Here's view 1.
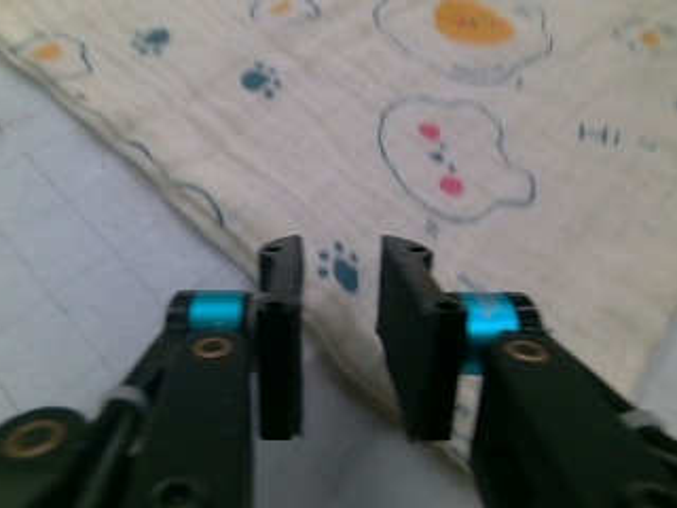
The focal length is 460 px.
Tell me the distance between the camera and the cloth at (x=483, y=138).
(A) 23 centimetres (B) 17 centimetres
B
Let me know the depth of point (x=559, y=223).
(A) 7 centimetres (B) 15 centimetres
B
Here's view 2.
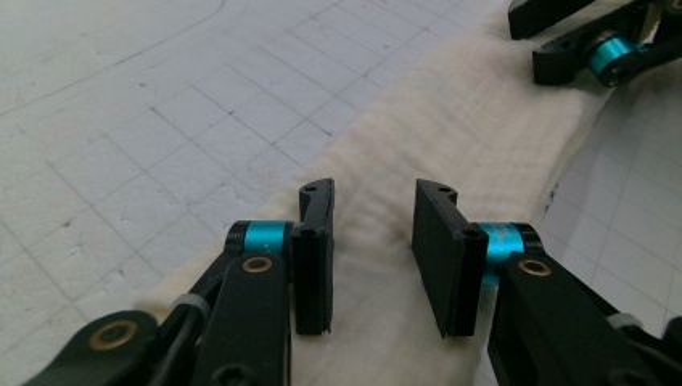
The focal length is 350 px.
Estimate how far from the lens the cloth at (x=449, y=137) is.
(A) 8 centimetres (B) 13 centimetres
B
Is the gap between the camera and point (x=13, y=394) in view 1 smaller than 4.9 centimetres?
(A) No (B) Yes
A
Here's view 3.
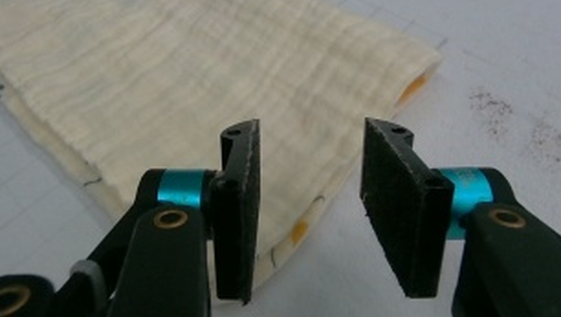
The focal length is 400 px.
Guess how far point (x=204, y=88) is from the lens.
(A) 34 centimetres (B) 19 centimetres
B
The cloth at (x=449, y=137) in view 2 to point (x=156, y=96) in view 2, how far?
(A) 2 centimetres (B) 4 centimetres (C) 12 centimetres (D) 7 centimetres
C
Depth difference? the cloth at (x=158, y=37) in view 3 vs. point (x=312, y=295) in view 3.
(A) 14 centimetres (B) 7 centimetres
B
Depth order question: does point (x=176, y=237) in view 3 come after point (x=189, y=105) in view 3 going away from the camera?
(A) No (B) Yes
A
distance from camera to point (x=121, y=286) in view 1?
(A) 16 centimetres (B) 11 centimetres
B
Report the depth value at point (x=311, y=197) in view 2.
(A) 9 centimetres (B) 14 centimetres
A
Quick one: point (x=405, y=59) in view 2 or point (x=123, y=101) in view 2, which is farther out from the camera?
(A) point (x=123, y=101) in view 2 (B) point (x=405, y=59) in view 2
B
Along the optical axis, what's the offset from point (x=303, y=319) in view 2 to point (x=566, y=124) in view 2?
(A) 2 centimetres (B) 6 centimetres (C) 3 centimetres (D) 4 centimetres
B
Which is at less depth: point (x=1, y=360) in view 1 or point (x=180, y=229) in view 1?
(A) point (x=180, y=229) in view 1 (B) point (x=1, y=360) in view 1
B
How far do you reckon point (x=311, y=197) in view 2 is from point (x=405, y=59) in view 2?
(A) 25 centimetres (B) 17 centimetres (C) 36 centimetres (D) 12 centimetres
D
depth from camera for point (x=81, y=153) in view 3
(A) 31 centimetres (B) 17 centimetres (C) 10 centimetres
B
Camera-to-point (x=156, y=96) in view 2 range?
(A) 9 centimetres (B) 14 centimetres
B
